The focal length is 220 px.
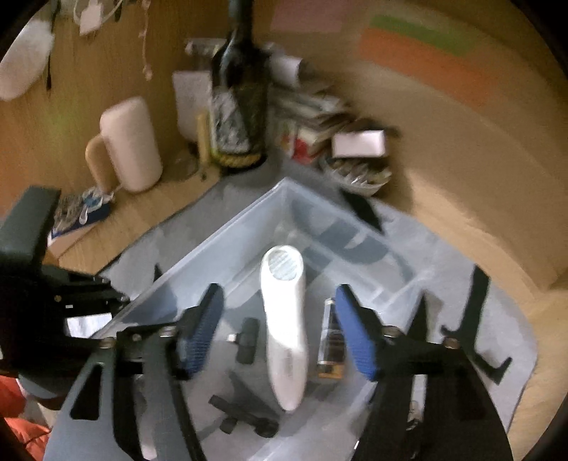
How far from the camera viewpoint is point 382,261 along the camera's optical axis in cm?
18.5

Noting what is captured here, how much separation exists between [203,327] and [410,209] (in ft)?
1.229

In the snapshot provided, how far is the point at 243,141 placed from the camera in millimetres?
258

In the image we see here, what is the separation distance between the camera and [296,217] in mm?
229

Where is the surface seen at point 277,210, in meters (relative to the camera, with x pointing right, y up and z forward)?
(-0.001, 0.025, 0.225)

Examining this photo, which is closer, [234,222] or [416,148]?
[234,222]

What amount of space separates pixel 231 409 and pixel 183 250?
181 millimetres

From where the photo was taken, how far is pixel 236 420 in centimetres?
12.6

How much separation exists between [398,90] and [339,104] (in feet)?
0.323

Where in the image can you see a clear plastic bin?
(212, 241)

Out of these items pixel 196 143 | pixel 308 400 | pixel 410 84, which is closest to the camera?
pixel 308 400

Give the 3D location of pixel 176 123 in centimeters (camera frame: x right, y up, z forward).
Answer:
(-19.9, 21.6, 35.3)

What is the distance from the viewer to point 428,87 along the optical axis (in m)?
0.199

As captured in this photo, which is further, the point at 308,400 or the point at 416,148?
the point at 416,148

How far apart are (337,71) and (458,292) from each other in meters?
0.382

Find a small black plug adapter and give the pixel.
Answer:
[245,340]

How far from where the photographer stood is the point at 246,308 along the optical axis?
0.206 m

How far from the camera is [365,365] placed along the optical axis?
65 millimetres

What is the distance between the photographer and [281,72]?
22.2 cm
